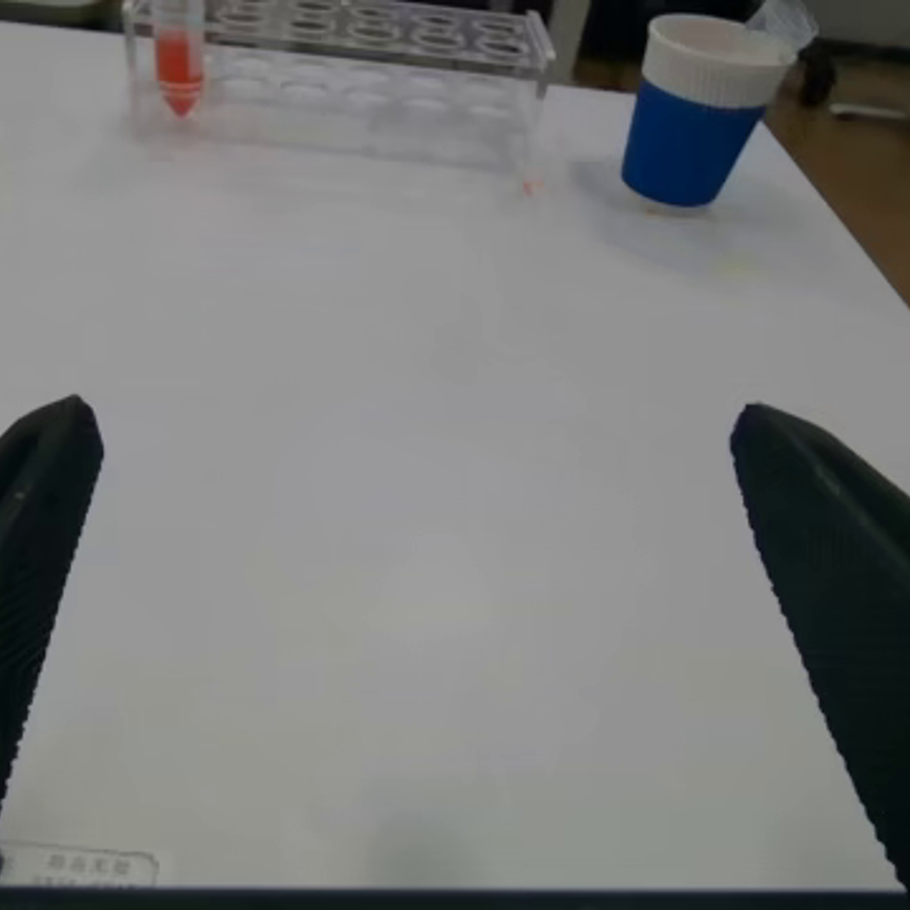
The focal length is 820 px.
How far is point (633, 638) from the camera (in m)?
0.27
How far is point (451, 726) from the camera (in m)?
0.24
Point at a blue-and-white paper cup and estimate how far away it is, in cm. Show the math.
Position in the image: (719, 64)
Endpoints: (638, 100), (754, 124)
Size in pixels = √((754 − 638)² + (124 − 100)²) = 118 px
Physical size ≈ 6.3 cm
Depth = focal length × physical size ÷ size in pixels = 820 × 6.3 ÷ 118 = 43.8 cm
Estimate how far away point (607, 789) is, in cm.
23.0
